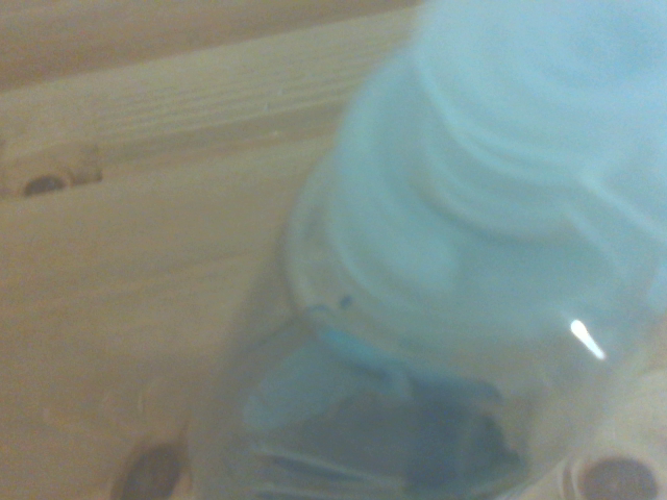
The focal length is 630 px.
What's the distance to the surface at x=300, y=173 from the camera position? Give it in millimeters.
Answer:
Estimated at 302 mm.
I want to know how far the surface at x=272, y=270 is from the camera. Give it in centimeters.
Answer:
Maybe 28.7 cm.
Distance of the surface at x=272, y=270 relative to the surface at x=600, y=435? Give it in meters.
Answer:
Straight line: 0.157 m.
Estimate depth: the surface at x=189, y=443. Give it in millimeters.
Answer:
The surface at x=189, y=443 sits about 265 mm away.
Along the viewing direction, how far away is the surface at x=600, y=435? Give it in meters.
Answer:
I'd estimate 0.266 m.
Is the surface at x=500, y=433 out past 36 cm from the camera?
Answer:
No.
